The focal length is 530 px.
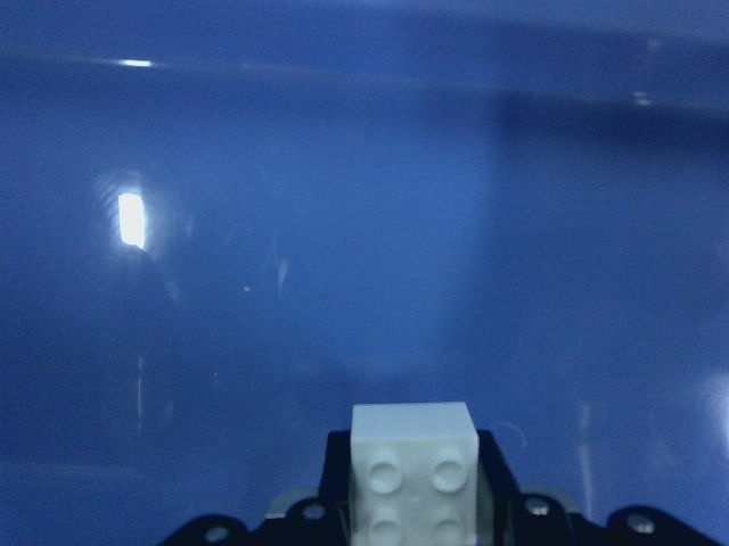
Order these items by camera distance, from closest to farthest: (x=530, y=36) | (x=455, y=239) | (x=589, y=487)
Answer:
(x=530, y=36)
(x=455, y=239)
(x=589, y=487)

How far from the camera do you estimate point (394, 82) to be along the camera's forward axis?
0.14m

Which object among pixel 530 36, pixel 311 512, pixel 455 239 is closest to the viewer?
pixel 311 512

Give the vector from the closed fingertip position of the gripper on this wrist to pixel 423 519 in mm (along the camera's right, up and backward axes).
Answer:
(2, -6, 24)

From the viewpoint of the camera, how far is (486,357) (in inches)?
6.45

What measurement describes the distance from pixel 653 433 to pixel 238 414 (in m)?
0.14

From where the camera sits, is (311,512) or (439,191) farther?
(439,191)

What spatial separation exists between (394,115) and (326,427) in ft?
0.31

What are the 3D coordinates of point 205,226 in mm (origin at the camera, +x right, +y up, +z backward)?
(-46, 14, -149)

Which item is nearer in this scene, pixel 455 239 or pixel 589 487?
pixel 455 239

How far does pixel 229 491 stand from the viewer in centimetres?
16.6

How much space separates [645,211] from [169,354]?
0.486ft

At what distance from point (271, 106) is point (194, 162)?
0.086 feet

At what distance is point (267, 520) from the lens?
11.2cm

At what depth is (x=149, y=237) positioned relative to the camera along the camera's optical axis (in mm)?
148

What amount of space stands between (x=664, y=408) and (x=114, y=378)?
0.17 m

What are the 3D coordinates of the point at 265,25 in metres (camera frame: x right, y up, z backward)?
(-0.025, 0.061, -0.128)

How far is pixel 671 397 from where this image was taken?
0.17 meters

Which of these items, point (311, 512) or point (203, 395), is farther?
point (203, 395)

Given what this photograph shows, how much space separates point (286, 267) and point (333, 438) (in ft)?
0.17

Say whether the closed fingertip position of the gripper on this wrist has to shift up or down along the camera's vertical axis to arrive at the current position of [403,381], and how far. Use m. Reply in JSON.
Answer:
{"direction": "up", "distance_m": 0.025}

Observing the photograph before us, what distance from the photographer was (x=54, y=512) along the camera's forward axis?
162 millimetres

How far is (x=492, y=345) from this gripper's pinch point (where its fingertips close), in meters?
0.04

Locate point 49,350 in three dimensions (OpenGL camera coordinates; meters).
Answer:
(-0.092, -0.022, -0.152)

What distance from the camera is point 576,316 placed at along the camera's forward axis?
164mm

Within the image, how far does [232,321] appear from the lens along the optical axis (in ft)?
0.51

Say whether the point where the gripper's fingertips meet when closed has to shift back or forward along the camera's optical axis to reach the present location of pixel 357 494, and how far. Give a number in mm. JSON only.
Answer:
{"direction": "back", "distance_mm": 25}
